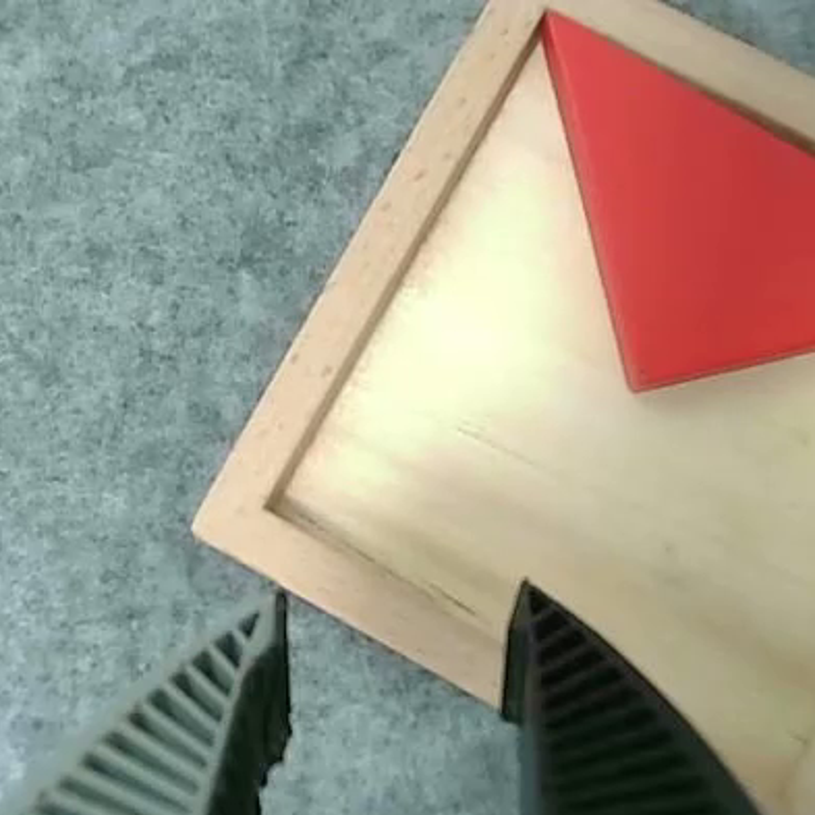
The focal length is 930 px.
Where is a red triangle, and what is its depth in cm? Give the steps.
Location: (745, 254)
Opposite edges: (659, 384), (794, 146)
Size in pixels = √((794 - 659)² + (384 - 146)²) = 274 px
Physical size ≈ 4.8 cm
Depth = focal length · physical size / size in pixels = 930 · 4.8 / 274 = 16.3 cm
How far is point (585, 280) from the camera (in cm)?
17.1
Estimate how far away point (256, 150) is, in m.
0.177
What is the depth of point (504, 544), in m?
0.168
